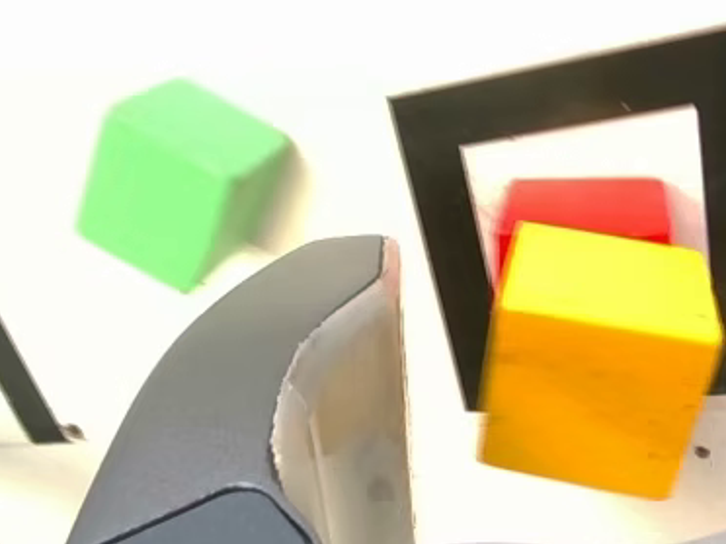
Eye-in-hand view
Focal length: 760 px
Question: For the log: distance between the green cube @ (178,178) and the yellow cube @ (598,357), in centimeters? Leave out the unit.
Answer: 11.4

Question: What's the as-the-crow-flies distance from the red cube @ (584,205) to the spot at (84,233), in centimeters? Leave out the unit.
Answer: 13.4

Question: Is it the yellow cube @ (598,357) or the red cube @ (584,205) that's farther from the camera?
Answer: red cube

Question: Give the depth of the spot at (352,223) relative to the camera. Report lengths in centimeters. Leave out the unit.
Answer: 23.4

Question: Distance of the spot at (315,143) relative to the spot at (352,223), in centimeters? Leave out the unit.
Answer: 2.6

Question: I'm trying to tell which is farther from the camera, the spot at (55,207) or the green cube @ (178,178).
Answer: spot at (55,207)

